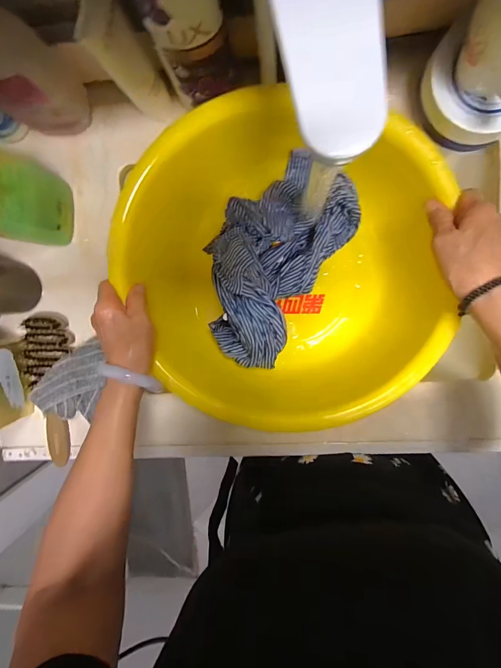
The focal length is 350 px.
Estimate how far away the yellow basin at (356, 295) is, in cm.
42.8
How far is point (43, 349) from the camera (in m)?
0.455
